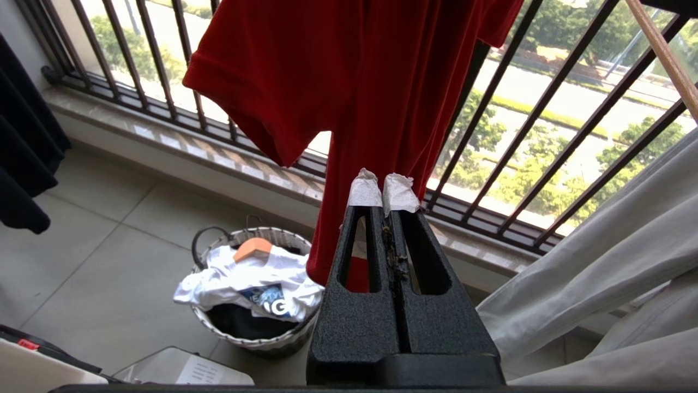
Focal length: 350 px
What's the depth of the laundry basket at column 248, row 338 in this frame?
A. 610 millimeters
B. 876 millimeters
B
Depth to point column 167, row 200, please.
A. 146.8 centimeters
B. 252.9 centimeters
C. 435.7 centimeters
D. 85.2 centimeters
A
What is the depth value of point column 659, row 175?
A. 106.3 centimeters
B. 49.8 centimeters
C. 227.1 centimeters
B
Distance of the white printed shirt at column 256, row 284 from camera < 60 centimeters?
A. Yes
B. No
B
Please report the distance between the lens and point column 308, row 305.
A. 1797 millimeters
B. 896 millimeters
B
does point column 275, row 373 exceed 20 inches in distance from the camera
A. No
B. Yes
B
